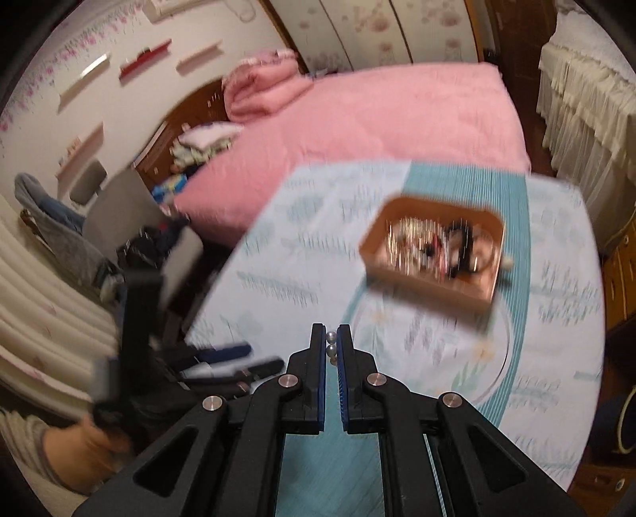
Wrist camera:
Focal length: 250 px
Q1. please estimate depth for the spot at (375,478)
Measure in centimetres. Roughly is fine. Just the number.
A1. 20

Q2. please estimate depth for the spot at (294,302)
Measure in centimetres. Roughly is fine. Just the number.
A2. 37

Q3. please estimate depth for the spot at (448,407)
Measure in centimetres. Roughly is fine. Just the number.
A3. 6

Q4. please estimate depth for the spot at (516,189)
Measure in centimetres. Roughly is fine. Just the number.
A4. 31

Q5. please estimate depth for the spot at (350,117)
Measure in centimetres. Roughly is fine. Just the number.
A5. 95

Q6. please estimate depth for the spot at (296,455)
Measure in centimetres. Roughly is fine. Just the number.
A6. 24

